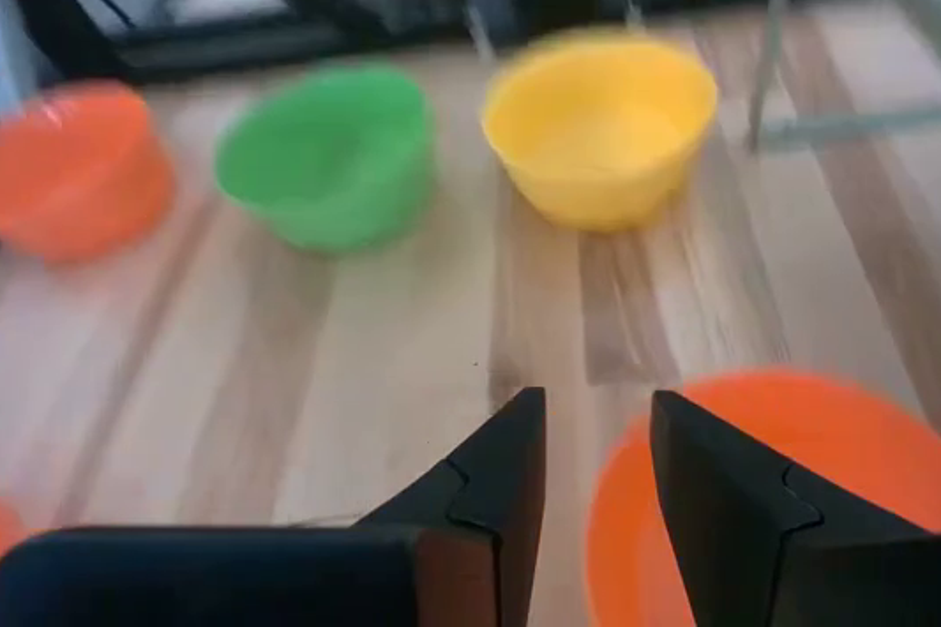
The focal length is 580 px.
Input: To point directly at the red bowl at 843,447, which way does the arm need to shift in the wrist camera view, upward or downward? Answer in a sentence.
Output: To aim directly at the red bowl at 843,447, the end effector must shift, in its own camera frame, down.
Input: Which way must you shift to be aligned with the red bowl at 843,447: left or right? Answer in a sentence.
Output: For alignment with the red bowl at 843,447, the direction of travel is right.
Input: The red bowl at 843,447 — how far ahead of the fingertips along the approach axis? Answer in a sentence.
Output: The approach-axis offset between the TCP and the red bowl at 843,447 is 7.3 centimeters.
